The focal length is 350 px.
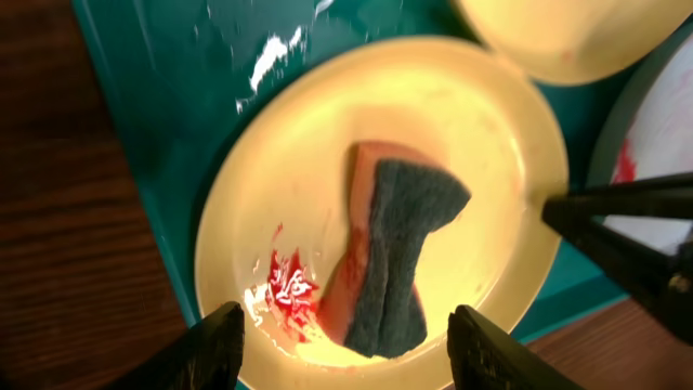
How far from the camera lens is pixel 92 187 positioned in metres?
0.130

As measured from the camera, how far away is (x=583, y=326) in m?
0.277

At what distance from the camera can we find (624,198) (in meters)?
0.164

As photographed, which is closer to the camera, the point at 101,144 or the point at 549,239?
the point at 101,144

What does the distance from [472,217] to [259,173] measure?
0.387 feet

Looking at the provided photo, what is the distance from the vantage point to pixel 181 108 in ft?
0.426

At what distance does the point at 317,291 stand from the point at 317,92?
95 mm

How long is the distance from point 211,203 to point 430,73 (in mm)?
103

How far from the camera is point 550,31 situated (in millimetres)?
170

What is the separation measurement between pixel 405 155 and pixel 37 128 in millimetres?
135

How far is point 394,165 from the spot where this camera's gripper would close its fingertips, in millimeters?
67

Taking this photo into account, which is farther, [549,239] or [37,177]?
[549,239]

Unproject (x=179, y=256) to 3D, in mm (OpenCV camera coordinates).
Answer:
(-70, 25, 146)

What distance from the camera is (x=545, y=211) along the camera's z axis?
193mm

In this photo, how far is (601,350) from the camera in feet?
0.988

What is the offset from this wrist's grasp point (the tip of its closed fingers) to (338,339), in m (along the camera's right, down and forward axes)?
(-0.003, 0.033, 0.068)

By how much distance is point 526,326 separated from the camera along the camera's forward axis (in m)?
0.232

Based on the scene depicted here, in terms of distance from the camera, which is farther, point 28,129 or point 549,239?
point 549,239

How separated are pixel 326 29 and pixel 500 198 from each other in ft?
0.419

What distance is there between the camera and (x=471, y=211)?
0.629ft

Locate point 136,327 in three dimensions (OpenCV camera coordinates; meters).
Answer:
(-0.092, 0.057, 0.152)

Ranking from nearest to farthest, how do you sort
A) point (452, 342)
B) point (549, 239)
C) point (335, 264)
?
point (452, 342), point (335, 264), point (549, 239)

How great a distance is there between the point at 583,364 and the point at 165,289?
0.334m

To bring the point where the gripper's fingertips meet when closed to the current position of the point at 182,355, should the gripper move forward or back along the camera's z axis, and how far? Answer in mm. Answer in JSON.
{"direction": "back", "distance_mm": 31}

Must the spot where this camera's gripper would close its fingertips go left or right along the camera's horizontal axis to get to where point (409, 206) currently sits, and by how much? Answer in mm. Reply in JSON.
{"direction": "right", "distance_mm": 26}

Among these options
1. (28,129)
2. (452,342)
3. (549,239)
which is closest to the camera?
(452,342)

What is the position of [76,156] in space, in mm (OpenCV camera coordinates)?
(-98, -14, 126)
